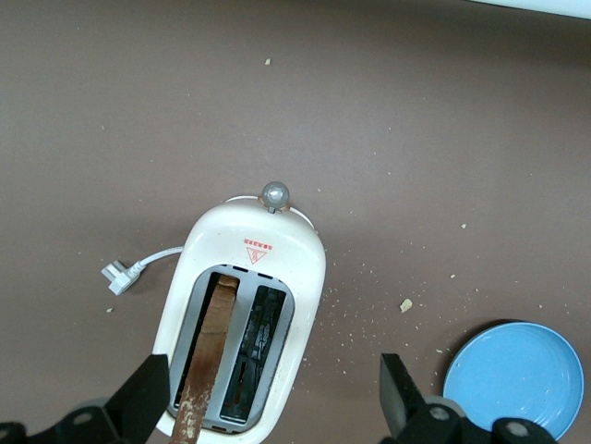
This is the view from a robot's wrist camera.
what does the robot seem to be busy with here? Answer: it seems to be putting bread into a toaster or taking it out.
What is the distance between the camera and the toaster at pixel (277, 251)? Answer: Approx. 298 millimeters
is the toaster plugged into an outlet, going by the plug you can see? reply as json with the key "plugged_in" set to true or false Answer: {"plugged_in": false}
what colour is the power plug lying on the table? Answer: white
The point at (452, 64) or the point at (211, 312): which one is nearer the camera? Answer: The point at (211, 312)
So how far is the point at (211, 312) from the toaster at pixel (277, 251)? Answer: Approx. 71 millimeters
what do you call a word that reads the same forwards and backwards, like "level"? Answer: it's called a palindrome.
